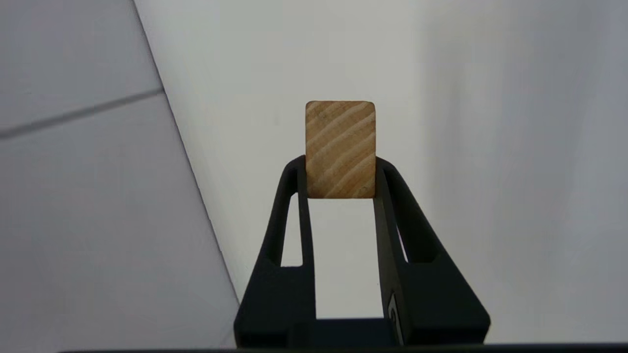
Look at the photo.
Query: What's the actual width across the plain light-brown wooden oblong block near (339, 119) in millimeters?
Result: 25
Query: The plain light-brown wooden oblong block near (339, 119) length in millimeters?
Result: 35
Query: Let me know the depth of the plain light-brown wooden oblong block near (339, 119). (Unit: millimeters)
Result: 112
